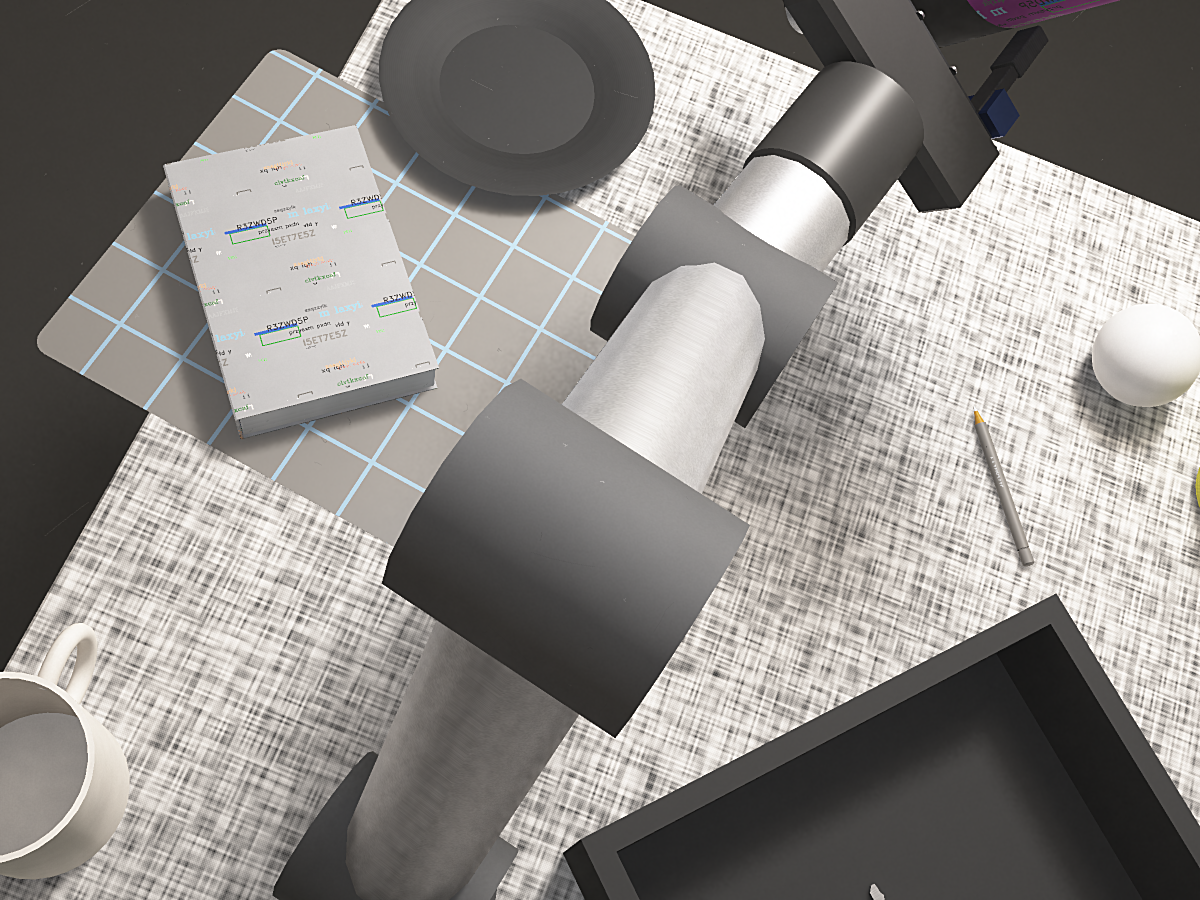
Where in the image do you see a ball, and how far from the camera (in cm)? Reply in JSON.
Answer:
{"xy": [1147, 355], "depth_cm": 83.0}

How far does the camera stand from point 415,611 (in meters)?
0.763

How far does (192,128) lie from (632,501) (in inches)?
55.54

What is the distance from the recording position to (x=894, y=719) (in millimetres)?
778

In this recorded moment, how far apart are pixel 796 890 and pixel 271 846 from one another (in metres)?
0.286

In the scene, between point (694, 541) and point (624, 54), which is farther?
point (624, 54)

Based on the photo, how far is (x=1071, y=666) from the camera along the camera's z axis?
28.89 inches

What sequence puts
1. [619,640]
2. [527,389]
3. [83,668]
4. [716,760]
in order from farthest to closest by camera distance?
[716,760] → [83,668] → [527,389] → [619,640]

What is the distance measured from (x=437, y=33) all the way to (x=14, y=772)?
0.534 meters

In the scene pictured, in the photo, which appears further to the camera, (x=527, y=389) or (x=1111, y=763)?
(x=1111, y=763)

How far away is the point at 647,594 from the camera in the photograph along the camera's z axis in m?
0.374

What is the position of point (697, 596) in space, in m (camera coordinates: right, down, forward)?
(0.028, 0.041, 0.376)

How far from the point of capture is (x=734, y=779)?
2.227ft

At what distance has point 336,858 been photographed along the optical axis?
0.587 metres

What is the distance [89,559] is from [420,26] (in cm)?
41.4

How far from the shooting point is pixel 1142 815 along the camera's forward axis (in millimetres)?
727

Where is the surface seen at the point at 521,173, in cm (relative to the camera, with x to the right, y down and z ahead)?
(-5.1, -18.0, 86.9)

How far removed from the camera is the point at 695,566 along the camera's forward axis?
37.9 centimetres

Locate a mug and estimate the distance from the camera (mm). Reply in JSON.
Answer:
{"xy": [56, 766], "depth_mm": 701}
